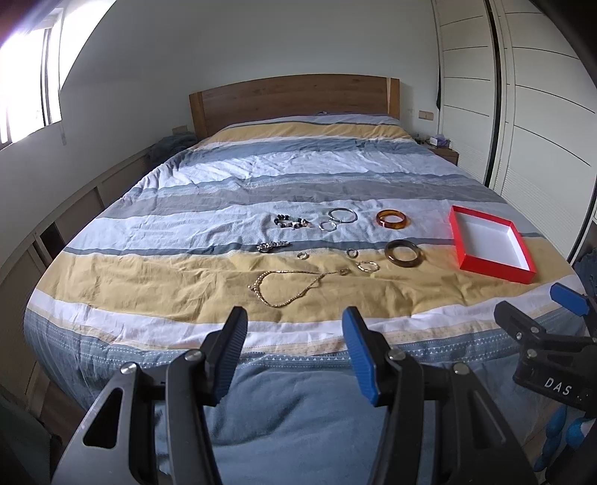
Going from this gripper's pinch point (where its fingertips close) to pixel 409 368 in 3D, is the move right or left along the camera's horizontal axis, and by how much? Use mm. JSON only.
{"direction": "right", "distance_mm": 40}

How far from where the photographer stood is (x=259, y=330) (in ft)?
1.011

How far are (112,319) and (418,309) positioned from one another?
0.539m

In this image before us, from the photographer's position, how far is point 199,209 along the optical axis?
2.067 feet

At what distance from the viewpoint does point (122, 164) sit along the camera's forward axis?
1346 mm

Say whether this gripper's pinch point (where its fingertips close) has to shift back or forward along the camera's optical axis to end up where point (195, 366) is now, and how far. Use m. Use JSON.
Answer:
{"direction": "back", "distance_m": 0.064}

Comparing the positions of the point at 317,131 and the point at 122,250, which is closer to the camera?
the point at 122,250

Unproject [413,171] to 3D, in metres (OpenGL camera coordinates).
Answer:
(0.485, 0.329, -0.812)

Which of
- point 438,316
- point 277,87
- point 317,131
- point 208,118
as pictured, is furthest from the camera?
point 208,118

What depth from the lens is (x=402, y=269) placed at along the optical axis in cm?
38.5

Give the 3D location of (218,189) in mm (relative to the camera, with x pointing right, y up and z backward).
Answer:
(-267, 215, -745)

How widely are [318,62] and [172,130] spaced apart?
1.490m

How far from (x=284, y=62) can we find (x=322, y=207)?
5.627 feet

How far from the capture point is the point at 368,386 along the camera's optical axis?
2.67 inches

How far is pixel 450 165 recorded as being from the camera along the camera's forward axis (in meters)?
0.867

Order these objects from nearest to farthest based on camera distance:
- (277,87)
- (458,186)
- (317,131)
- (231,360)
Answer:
(231,360)
(458,186)
(317,131)
(277,87)

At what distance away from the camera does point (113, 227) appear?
1.898 feet

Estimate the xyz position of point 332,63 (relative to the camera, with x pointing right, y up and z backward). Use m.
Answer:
(0.314, 1.591, -1.438)

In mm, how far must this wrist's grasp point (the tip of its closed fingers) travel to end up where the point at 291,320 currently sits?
206

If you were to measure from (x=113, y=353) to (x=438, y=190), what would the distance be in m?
0.930

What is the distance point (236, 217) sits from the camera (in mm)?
562

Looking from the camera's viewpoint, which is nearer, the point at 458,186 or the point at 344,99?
the point at 458,186

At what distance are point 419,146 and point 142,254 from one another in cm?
149.5

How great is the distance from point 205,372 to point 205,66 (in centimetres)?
226.8

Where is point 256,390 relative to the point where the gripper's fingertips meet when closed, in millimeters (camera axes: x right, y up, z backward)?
(-41, -113, -77)

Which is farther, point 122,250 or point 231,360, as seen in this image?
point 122,250

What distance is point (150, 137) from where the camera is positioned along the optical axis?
5.354ft
